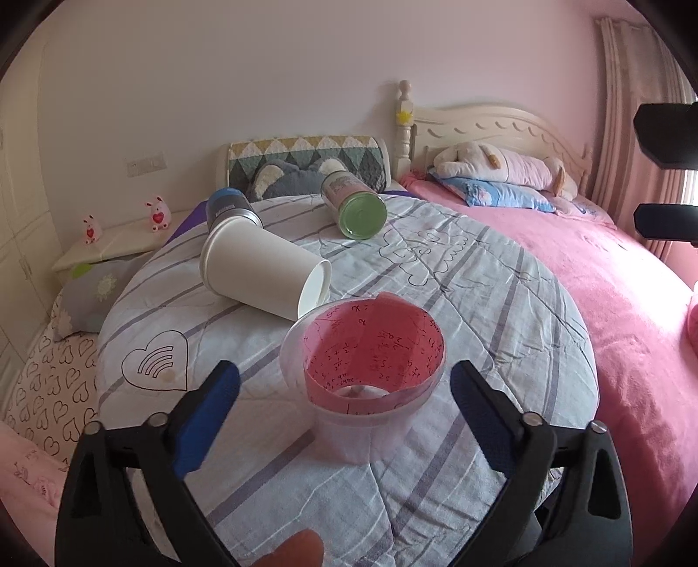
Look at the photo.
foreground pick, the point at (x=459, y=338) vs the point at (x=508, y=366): point at (x=508, y=366)
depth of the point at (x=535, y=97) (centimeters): 102.0
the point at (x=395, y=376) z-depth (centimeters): 13.1
